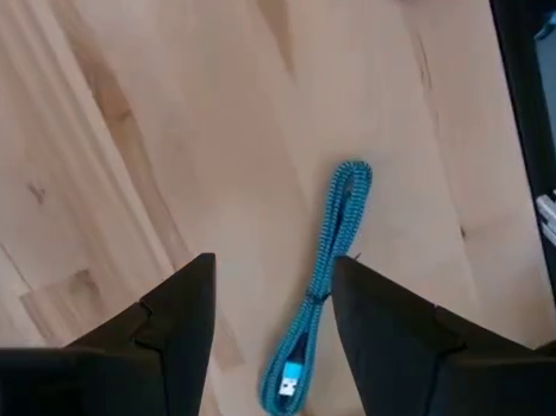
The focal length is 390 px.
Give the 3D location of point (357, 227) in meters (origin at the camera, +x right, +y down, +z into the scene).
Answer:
(0.046, 0.012, 0.232)

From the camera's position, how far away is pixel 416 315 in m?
0.073

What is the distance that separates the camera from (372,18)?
0.229 metres

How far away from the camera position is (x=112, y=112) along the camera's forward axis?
7.97 inches

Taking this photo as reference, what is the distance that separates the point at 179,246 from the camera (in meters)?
0.222

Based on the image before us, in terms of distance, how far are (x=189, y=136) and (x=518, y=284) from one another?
24.5 cm

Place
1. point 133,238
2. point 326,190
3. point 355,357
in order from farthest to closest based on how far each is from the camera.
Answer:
1. point 326,190
2. point 133,238
3. point 355,357

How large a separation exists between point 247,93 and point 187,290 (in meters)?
0.162

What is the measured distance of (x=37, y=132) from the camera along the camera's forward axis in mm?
195

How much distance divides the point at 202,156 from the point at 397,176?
0.121 m

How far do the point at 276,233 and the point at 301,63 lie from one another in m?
0.100

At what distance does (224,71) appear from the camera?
214 mm

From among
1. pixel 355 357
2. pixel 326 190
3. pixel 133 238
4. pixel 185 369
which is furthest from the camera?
pixel 326 190

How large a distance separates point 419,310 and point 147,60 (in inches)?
7.44

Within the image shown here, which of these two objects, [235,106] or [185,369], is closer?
[185,369]

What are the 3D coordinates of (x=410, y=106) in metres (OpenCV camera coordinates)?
(0.080, -0.062, 0.243)

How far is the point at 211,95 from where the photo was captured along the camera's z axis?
0.214m

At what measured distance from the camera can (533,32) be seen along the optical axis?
25.1 cm

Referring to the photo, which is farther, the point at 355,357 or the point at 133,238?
the point at 133,238

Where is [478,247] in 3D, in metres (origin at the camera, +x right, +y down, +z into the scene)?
(0.133, 0.027, 0.270)

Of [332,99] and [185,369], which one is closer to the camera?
[185,369]

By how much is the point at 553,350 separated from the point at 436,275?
108 millimetres

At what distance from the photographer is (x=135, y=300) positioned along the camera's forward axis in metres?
0.220
